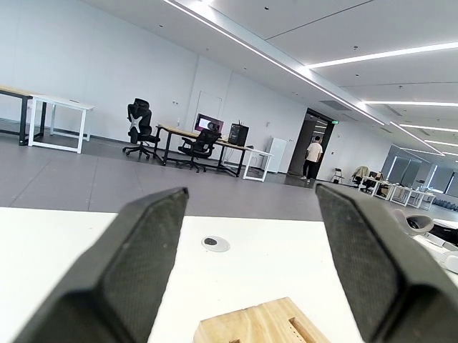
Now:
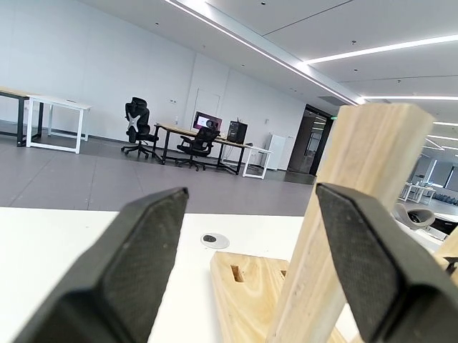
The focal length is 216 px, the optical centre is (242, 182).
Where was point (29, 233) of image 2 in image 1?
[34, 233]
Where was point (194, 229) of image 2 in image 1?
[194, 232]
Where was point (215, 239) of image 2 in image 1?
[215, 242]
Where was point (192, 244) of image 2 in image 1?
[193, 246]
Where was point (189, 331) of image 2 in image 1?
[189, 333]
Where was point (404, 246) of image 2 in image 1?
on the gripper
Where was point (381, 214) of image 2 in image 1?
on the gripper
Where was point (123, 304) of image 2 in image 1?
on the gripper
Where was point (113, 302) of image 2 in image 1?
on the gripper
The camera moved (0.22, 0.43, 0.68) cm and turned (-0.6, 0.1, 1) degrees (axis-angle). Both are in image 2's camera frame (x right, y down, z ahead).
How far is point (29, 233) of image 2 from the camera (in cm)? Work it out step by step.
In image 1: (34, 233)
Lens distortion: small
With the camera's turn undone = (34, 233) rotated by (0.6, -0.1, -1) degrees = (35, 234)
Shift in x = 35 - 29 = 6 px, too small to triangulate
Depth by eye: about 32.5 cm
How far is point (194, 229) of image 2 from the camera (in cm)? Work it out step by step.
In image 1: (194, 232)
Lens distortion: small
With the camera's turn undone = (194, 232) rotated by (0.6, -0.1, -1) degrees = (195, 230)
Shift in x = 195 - 194 = 1 px, too small to triangulate
Depth by eye: about 47.6 cm
